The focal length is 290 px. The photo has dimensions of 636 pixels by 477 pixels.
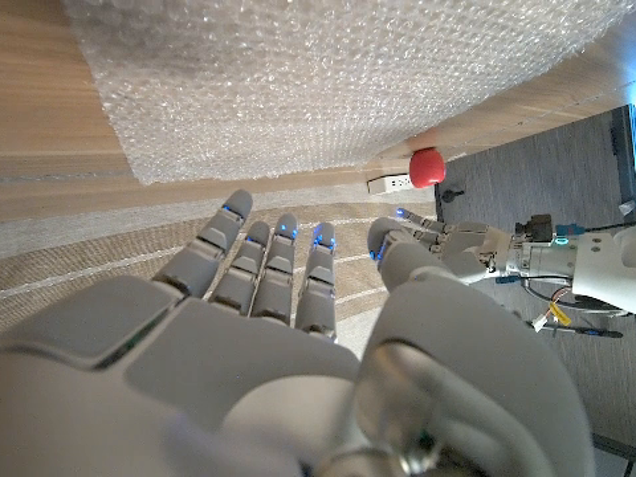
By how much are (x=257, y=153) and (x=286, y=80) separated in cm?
17.1

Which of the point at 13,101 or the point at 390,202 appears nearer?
the point at 13,101

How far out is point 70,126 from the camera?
0.742 ft

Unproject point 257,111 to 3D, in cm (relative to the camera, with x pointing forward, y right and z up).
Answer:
(26.6, -5.5, 10.5)

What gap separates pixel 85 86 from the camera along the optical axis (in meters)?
0.184

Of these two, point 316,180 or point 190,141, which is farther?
point 316,180

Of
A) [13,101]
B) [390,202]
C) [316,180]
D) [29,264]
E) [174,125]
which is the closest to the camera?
[13,101]

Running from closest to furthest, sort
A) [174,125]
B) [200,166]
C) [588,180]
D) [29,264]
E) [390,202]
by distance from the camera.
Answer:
[174,125] → [200,166] → [29,264] → [390,202] → [588,180]

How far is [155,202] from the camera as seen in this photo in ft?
1.896

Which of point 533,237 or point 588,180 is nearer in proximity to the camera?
point 533,237

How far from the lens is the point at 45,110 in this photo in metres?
0.198

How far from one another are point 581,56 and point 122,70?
1.348ft

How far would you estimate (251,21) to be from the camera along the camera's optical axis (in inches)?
6.22

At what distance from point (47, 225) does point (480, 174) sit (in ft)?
7.187

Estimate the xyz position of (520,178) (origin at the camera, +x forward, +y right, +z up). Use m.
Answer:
(1.859, 1.232, 0.338)

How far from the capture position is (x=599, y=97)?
517 millimetres

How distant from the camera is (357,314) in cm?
89.3

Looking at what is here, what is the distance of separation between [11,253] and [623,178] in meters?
2.395

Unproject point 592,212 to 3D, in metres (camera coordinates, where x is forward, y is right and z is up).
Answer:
(1.679, 1.510, 0.128)

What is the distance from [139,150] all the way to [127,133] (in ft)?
0.157

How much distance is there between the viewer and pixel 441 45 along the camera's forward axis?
0.746ft

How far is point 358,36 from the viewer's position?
19.3 cm

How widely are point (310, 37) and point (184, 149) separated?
0.199 meters
